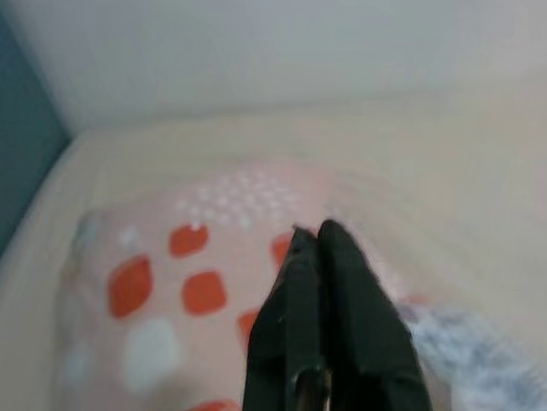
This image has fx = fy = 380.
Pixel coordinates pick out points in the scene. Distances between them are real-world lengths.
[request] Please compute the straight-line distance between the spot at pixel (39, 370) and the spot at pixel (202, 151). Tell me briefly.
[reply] Around 44.9 cm, point to point.
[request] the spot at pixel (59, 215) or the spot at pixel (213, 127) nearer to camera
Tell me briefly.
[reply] The spot at pixel (59, 215) is closer.
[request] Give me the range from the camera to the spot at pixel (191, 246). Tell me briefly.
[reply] Looks like 37.0 cm.
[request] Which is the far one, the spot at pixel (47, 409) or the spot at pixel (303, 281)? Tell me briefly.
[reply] The farther one is the spot at pixel (47, 409).
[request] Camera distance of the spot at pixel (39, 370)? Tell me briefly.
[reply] 44.0 cm or so.
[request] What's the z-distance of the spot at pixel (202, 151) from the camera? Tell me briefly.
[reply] It's roughly 75.6 cm from the lens.
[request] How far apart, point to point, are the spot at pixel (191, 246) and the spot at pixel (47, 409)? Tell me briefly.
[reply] It's about 24.1 cm.
